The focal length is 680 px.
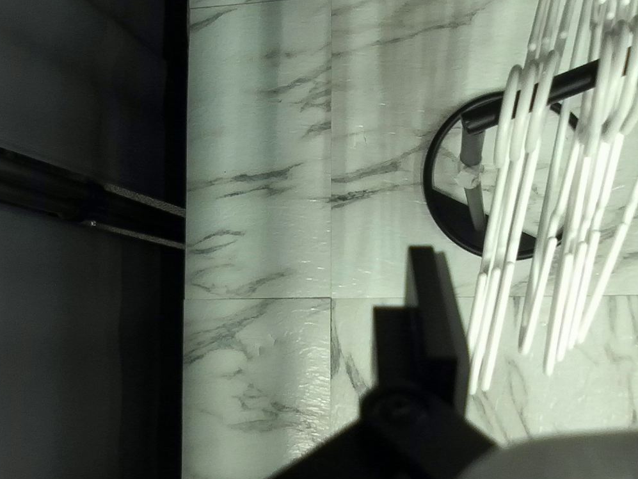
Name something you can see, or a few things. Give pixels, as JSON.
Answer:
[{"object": "bunched white hangers", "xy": [612, 116]}]

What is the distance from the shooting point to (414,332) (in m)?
0.13

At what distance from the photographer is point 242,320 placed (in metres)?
0.71

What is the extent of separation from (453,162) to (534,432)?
0.869 ft

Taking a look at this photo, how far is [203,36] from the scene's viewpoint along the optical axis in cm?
76.7

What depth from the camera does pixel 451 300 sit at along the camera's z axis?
0.418 ft

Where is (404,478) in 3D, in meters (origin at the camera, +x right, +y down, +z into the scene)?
(0.012, 0.035, 0.100)

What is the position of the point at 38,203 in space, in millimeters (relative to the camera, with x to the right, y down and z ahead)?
(-270, -33, 695)

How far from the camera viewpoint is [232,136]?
0.74 meters

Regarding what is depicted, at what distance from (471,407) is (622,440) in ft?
1.93

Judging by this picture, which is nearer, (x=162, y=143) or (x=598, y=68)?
(x=598, y=68)

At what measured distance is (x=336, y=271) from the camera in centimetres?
69.5

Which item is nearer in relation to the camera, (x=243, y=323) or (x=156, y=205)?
(x=243, y=323)

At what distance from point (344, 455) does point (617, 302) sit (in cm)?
58.2

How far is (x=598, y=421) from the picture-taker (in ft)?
2.01

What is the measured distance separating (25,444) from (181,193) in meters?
0.31

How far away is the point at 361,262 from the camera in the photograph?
689 millimetres

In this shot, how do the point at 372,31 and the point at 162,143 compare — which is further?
the point at 162,143
